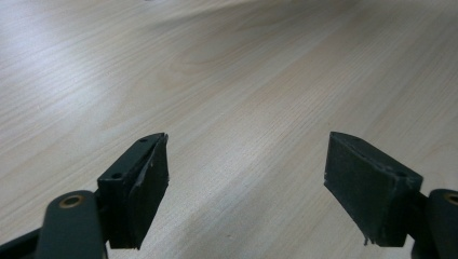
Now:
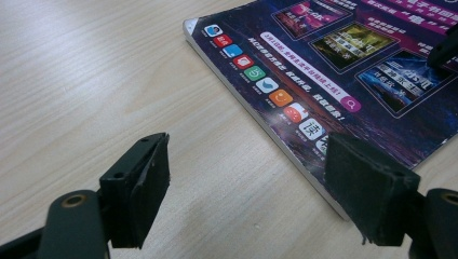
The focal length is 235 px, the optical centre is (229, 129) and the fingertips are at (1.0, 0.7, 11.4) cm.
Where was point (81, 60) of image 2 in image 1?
[56, 78]
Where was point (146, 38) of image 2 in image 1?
[123, 54]
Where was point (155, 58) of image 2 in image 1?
[131, 74]
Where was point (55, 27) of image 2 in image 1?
[30, 44]
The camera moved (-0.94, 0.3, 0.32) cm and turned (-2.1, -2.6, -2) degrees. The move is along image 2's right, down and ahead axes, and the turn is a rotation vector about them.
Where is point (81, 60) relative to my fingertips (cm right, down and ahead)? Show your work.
Same point in image 1: (56, 78)
Lens distortion: small
Corrected for the turn = (56, 78) rotated by (2.1, 2.6, 2) degrees = (72, 65)
Shift in x = 72 - 81 = -9 px, too small to triangulate
Depth ≈ 19.7 cm
Right of the camera = (x - centre x) · depth / focal length = (81 - 229) · 19.7 / 235 = -12.4 cm
Down from the camera = (y - centre y) · depth / focal length = (60 - 129) · 19.7 / 235 = -5.8 cm
Offset = (right, down, depth) - fingertips = (-12.4, -5.8, 19.7) - (1.0, 0.7, 11.4) = (-13.4, -6.5, 8.3) cm
Would the fingertips close on that exact spot? no
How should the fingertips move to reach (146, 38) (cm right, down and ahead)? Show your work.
Same point in image 1: (123, 54)
Lens distortion: small
Corrected for the turn = (123, 54) rotated by (2.1, 2.6, 2) degrees = (137, 42)
Shift in x = 137 - 146 = -9 px, too small to triangulate
Depth ≈ 21.2 cm
Right of the camera = (x - centre x) · depth / focal length = (146 - 229) · 21.2 / 235 = -7.5 cm
Down from the camera = (y - centre y) · depth / focal length = (38 - 129) · 21.2 / 235 = -8.2 cm
Offset = (right, down, depth) - fingertips = (-7.5, -8.2, 21.2) - (1.0, 0.7, 11.4) = (-8.5, -8.9, 9.8) cm
Would the fingertips close on that exact spot? no
